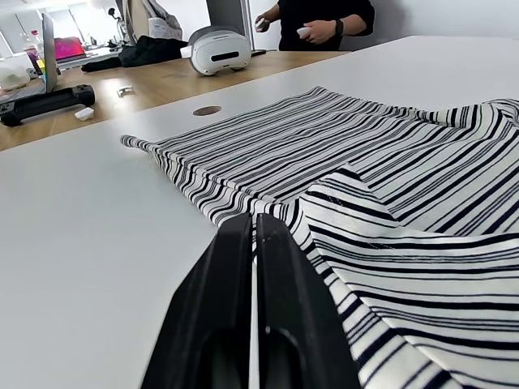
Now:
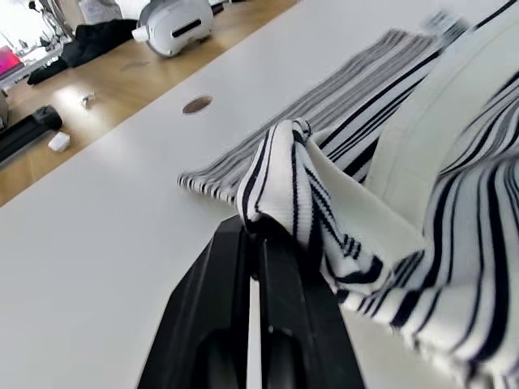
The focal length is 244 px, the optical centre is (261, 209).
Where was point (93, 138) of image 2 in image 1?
[113, 116]
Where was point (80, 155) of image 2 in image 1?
[96, 125]
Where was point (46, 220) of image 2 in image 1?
[43, 163]
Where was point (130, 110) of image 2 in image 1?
[154, 105]
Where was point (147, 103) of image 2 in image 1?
[169, 102]
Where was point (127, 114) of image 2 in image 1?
[150, 107]
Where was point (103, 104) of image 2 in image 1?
[134, 97]
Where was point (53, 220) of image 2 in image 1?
[49, 164]
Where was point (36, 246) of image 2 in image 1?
[24, 179]
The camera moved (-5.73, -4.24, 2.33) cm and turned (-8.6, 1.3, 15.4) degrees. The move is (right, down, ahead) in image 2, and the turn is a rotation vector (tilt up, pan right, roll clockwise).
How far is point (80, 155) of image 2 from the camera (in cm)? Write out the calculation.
In image 1: (96, 125)
Lens distortion: small
Corrected for the turn = (96, 125) rotated by (8.6, -1.3, -15.4) degrees = (56, 133)
Shift in x = 56 - 80 = -24 px
Pixels from centre = 56 - 261 = -205 px
Depth = (focal length * move right - pixels from centre * move ahead) / shift = (244 * (-5.73) - (-205) * 2.33) / (-24) = (-1398.12 - (-477.65)) / (-24) = -920.47 / (-24) = 38.4 cm
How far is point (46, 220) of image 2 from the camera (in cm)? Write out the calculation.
In image 1: (43, 163)
Lens distortion: small
Corrected for the turn = (43, 163) rotated by (8.6, -1.3, -15.4) degrees = (18, 187)
Shift in y = 187 - 220 = -33 px
Pixels from centre = 187 - 209 = -22 px
Depth = (focal length * move down - pixels from centre * move ahead) / shift = (244 * (-4.24) - (-22) * 2.33) / (-33) = (-1034.56 - (-51.26)) / (-33) = -983.3 / (-33) = 29.8 cm
